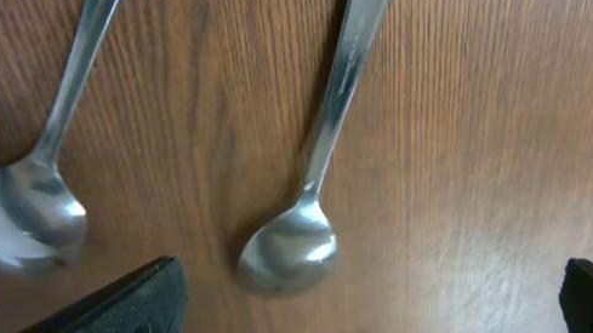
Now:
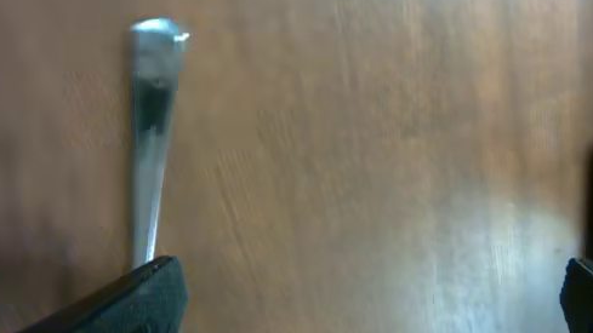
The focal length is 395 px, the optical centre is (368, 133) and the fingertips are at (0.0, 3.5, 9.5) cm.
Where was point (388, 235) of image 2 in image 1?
[554, 190]
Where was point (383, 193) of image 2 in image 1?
[564, 141]
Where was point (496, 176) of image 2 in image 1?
out of view
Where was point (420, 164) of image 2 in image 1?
out of view
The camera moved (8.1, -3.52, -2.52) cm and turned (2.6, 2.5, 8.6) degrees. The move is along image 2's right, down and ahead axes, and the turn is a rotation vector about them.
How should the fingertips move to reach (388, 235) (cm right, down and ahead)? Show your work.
Same point in image 1: (554, 190)
Lens distortion: small
With the camera's turn undone = (554, 190) rotated by (-2.6, -2.5, -8.6) degrees = (542, 180)
Disparity in x = 542 - 388 = 154 px
Pixels from centre = 542 - 368 = 174 px
Depth = (focal length * move right - pixels from centre * move ahead) / disparity = (395 * 8.1 - 174 * (-2.52)) / 154 = (3199.5 - (-438.48)) / 154 = 3637.98 / 154 = 23.6 cm
Right of the camera = (x - centre x) * depth / focal length = (388 - 368) * 23.6 / 395 = 1.2 cm
Down from the camera = (y - centre y) * depth / focal length = (235 - 133) * 23.6 / 395 = 6.1 cm
Offset = (right, down, depth) - fingertips = (1.2, 6.1, 23.6) - (0.0, 3.5, 9.5) = (1.2, 2.6, 14.1) cm
Between the fingers? no
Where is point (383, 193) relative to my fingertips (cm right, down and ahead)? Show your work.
Same point in image 1: (564, 141)
Lens distortion: small
With the camera's turn undone = (564, 141) rotated by (-2.6, -2.5, -8.6) degrees = (543, 131)
Disparity in x = 543 - 383 = 160 px
Pixels from centre = 543 - 368 = 175 px
Depth = (focal length * move right - pixels from centre * move ahead) / disparity = (395 * 8.1 - 175 * (-2.52)) / 160 = (3199.5 - (-441)) / 160 = 3640.5 / 160 = 22.8 cm
Right of the camera = (x - centre x) * depth / focal length = (383 - 368) * 22.8 / 395 = 0.9 cm
Down from the camera = (y - centre y) * depth / focal length = (193 - 133) * 22.8 / 395 = 3.5 cm
Offset = (right, down, depth) - fingertips = (0.9, 3.5, 22.8) - (0.0, 3.5, 9.5) = (0.9, 0.0, 13.3) cm
Between the fingers? no
